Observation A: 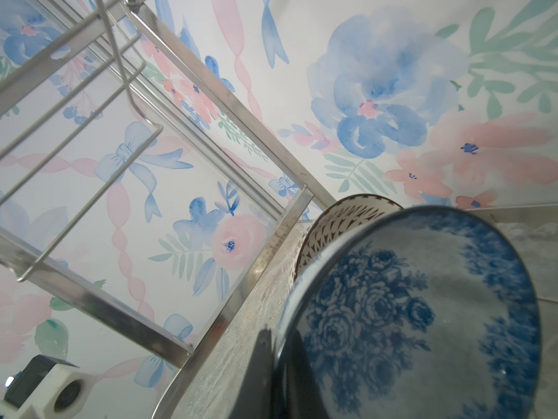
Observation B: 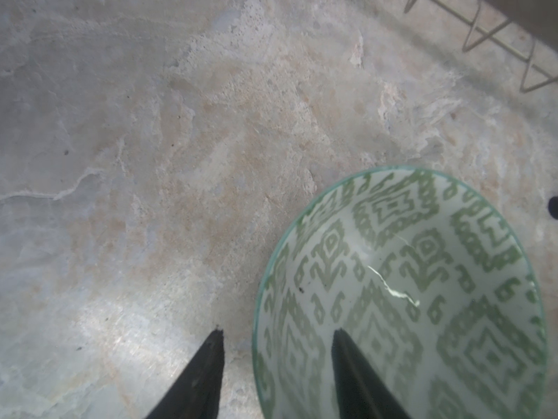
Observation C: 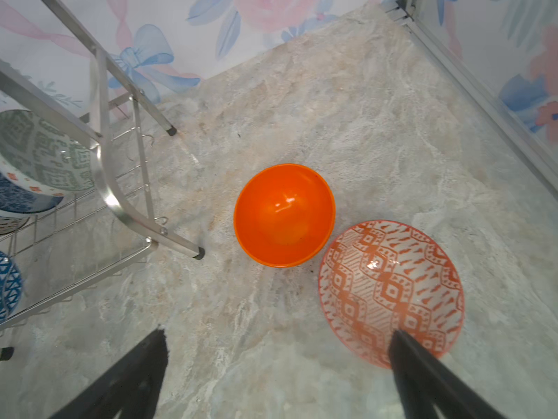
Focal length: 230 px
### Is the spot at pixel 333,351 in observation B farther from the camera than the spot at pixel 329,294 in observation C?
No.

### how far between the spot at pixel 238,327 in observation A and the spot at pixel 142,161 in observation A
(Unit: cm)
38.9

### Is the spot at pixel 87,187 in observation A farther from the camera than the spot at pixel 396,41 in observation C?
Yes.

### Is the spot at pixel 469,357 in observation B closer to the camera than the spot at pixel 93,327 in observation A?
Yes.

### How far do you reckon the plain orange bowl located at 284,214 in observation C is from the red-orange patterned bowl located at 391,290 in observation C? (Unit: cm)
14.4

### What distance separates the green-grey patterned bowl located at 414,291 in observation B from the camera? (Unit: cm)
13.7

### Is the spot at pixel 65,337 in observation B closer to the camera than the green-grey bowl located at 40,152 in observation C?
Yes.

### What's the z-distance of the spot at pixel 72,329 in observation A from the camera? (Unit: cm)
44.5

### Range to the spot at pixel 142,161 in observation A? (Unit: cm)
51.8

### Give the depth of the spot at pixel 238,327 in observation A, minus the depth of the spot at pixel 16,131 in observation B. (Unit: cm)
34.3

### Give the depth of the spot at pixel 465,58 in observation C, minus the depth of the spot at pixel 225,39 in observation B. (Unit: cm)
23.0

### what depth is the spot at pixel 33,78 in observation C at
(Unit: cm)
40.1

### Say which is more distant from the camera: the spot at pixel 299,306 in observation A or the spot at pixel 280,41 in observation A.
spot at pixel 280,41 in observation A

